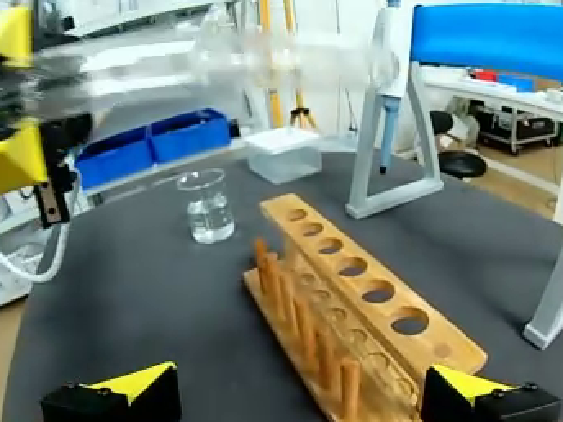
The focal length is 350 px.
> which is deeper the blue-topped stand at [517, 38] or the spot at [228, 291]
the spot at [228, 291]
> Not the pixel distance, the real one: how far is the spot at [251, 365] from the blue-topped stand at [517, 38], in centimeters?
~35.7 cm
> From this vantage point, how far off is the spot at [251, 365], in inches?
~10.2 in
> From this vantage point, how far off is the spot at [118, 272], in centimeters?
~42.5 cm
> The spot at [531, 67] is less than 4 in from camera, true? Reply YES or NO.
NO
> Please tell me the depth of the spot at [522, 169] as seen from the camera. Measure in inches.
~94.9 in
